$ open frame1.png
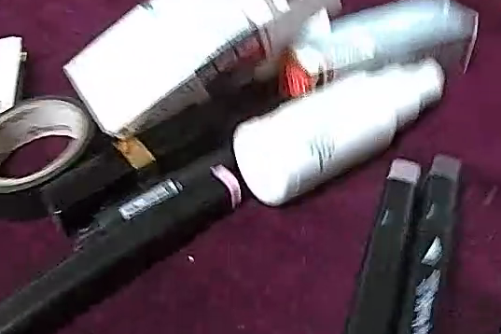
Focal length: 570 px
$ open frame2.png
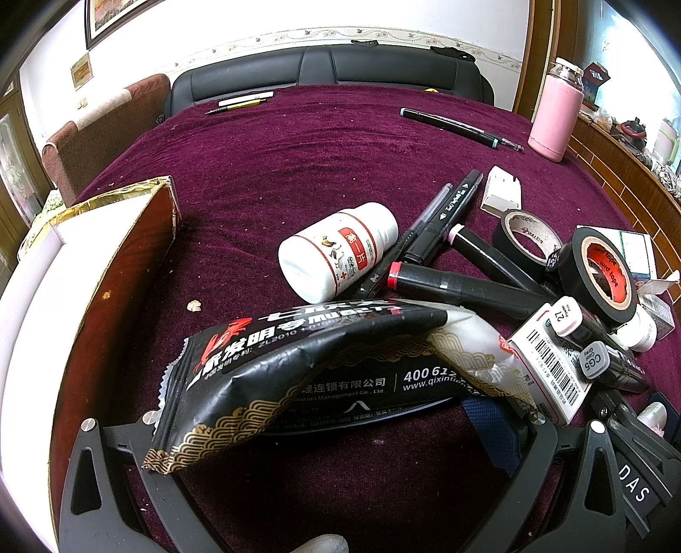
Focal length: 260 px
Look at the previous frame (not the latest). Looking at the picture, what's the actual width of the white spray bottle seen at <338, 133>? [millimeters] About 33 millimetres
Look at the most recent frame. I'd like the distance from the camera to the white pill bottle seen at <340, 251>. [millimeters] About 110 millimetres
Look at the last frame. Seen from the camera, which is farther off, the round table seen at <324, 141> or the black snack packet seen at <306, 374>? The round table
